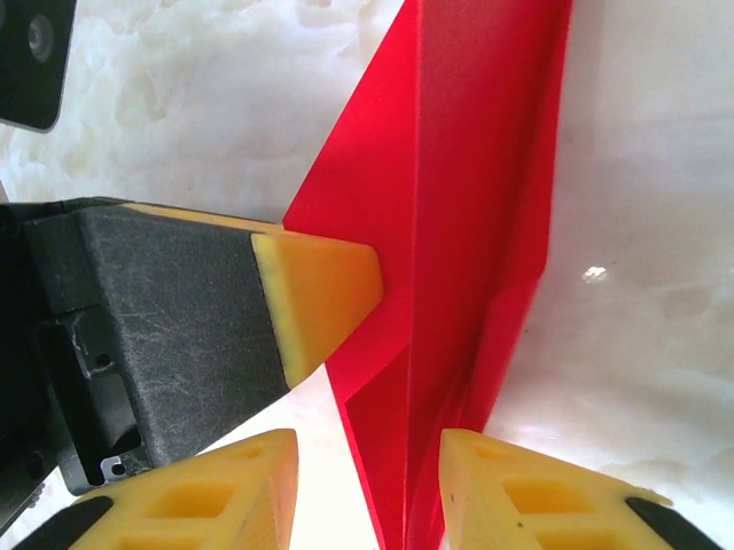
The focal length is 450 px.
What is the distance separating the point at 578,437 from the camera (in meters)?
0.112

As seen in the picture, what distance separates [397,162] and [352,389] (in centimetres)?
6.2

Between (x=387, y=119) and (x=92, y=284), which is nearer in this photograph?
(x=92, y=284)

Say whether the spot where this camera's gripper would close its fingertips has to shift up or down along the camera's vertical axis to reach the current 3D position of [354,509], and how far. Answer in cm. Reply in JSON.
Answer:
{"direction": "down", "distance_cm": 4.0}

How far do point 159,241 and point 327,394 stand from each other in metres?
0.083

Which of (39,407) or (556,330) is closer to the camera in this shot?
(39,407)

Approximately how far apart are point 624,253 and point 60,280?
0.121m

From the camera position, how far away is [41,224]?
0.085 meters

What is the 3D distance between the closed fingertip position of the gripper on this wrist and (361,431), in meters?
0.033

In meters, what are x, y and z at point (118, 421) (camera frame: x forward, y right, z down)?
(0.094, -0.053, 0.030)

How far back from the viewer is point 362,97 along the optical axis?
0.107 meters

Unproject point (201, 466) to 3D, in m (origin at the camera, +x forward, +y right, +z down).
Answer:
(0.073, -0.027, 0.031)

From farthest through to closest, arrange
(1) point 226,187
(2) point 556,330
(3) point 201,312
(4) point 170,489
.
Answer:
(1) point 226,187, (2) point 556,330, (3) point 201,312, (4) point 170,489

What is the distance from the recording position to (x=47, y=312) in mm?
87

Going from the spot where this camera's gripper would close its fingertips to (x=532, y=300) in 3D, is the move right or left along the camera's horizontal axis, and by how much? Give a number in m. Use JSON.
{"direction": "right", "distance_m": 0.041}

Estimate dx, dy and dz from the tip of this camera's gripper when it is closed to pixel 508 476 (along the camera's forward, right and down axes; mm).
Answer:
(-23, 21, -5)

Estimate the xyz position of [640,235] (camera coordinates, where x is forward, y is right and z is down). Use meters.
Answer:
(0.103, 0.063, -0.010)

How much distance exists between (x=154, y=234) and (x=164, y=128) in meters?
0.120

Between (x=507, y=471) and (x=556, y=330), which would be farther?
(x=556, y=330)

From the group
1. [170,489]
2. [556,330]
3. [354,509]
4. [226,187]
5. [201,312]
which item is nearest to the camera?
[170,489]

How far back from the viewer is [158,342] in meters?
0.087

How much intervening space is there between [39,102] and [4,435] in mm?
70

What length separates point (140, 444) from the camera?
0.313 ft

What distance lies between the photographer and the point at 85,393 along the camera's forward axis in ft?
0.301

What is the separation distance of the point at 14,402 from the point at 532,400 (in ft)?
0.371

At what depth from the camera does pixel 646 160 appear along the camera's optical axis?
0.101 m

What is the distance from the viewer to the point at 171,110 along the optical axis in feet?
0.594
